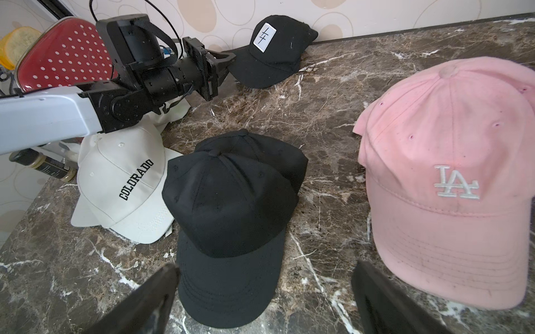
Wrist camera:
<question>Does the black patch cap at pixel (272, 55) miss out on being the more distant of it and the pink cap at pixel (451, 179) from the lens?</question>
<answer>No.</answer>
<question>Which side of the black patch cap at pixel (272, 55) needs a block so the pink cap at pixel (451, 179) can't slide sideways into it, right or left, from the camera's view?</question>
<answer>Right.</answer>
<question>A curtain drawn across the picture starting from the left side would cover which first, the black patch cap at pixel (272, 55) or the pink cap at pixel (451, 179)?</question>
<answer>The black patch cap.</answer>
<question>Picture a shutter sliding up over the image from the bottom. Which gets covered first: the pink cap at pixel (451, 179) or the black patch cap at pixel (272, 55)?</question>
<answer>The pink cap.</answer>
